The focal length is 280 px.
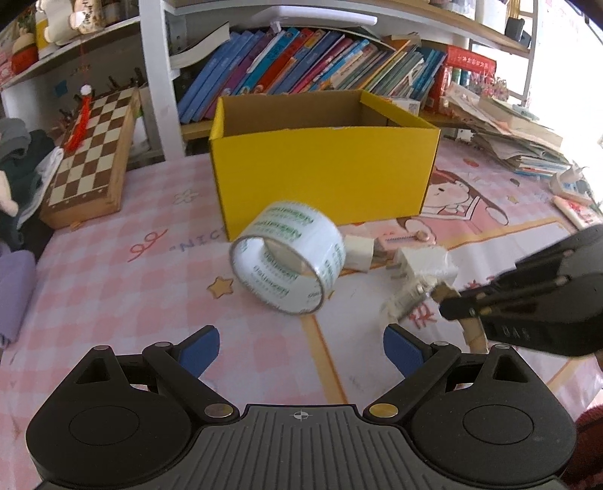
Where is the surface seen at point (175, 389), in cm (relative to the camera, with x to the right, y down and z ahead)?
(-3.5, 3.6, 6.6)

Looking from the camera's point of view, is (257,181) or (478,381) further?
(257,181)

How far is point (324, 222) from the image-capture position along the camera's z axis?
201 mm

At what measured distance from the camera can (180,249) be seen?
0.967ft

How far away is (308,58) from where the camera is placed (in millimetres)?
482

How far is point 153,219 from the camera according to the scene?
33.7cm

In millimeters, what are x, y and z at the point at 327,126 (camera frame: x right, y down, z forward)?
(42, -226, 437)

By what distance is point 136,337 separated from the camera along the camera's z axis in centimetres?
21.3

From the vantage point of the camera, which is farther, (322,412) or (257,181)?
(257,181)

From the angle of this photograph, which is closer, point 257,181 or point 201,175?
point 257,181

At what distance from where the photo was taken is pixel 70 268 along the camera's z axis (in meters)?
0.27

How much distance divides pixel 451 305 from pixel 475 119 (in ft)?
1.66

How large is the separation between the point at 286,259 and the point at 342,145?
4.75 inches

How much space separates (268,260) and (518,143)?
610mm

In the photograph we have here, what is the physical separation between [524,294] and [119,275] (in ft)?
1.17

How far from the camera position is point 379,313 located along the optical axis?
0.769 ft

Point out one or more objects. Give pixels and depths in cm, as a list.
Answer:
- wooden chessboard (94,158): 33.3 cm

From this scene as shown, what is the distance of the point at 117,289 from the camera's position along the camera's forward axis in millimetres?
251
